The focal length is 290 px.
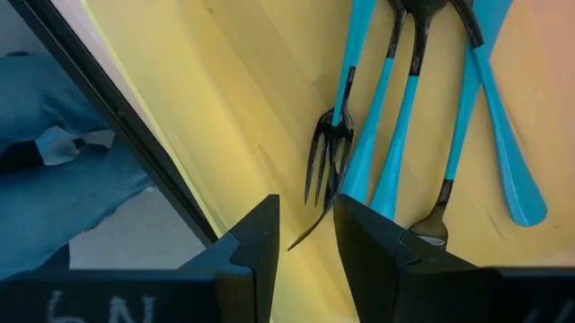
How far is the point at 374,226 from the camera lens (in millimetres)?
79

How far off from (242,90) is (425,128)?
107 mm

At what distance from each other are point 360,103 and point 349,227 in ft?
0.315

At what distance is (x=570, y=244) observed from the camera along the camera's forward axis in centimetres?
17.5

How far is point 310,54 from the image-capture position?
16.0 cm

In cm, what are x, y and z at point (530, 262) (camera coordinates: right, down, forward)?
(15.4, 6.4, 18.1)

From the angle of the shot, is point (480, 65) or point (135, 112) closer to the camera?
point (480, 65)

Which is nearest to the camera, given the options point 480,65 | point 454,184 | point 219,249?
point 219,249

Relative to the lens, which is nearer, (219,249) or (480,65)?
(219,249)

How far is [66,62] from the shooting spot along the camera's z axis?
0.563 ft

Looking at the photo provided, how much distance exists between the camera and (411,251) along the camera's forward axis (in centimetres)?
6.5

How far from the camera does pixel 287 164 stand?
0.586 feet

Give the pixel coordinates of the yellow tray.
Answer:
[207,107]

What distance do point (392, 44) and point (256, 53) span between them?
0.240ft

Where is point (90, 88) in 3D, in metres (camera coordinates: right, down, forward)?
(-0.118, -0.043, 0.173)

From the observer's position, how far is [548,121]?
6.26 inches

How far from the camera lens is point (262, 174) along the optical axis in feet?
0.591

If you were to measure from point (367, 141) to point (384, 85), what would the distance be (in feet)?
0.105
